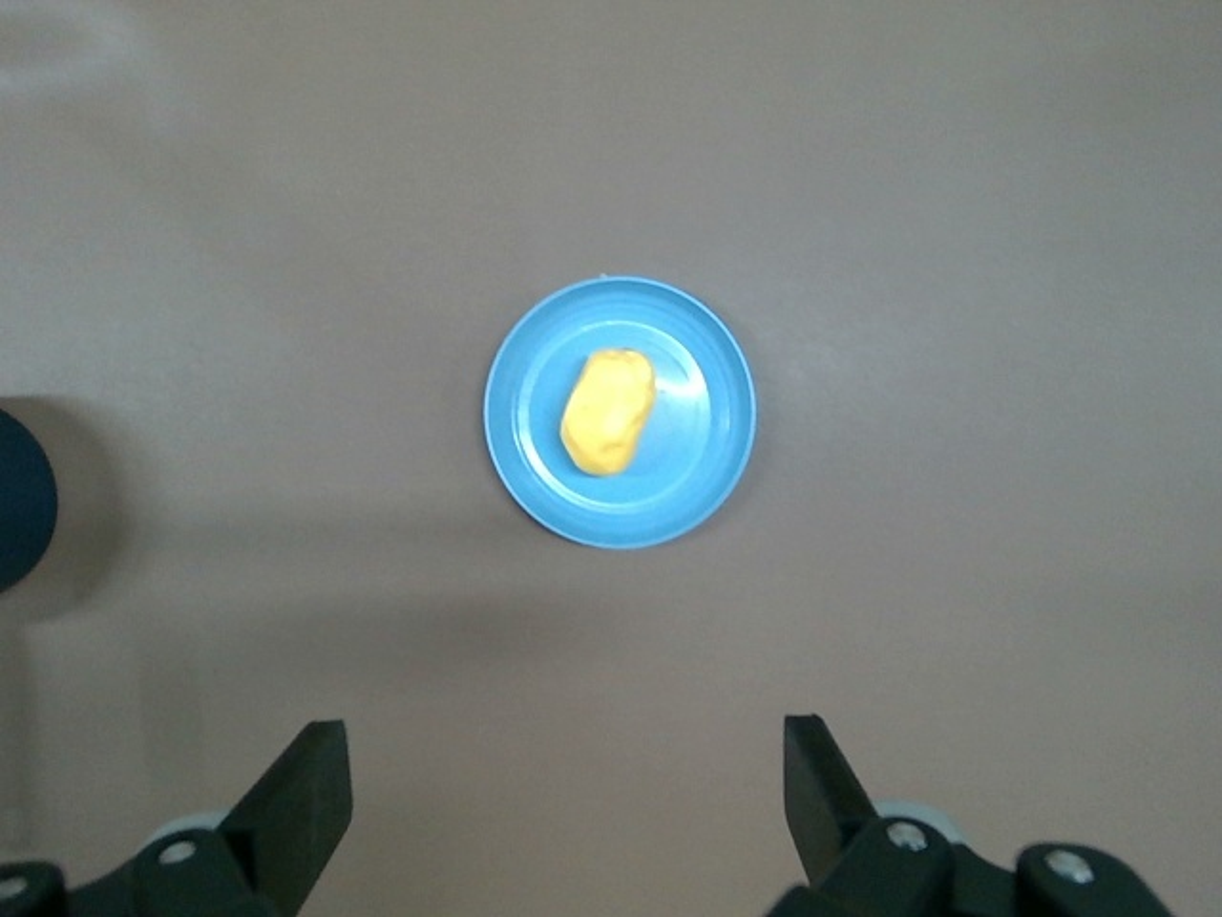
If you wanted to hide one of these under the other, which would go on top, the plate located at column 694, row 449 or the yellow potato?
The plate.
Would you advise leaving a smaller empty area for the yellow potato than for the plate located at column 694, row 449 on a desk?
Yes.
